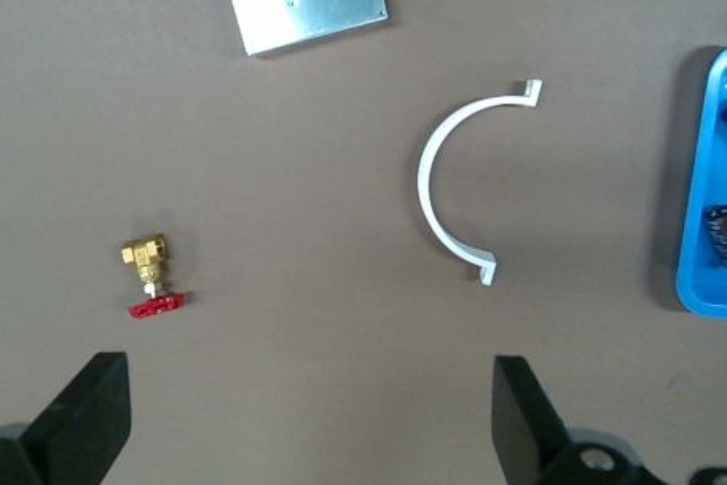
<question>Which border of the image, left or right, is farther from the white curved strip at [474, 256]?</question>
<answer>Left</answer>
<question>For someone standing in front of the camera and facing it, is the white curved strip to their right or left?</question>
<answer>Left</answer>
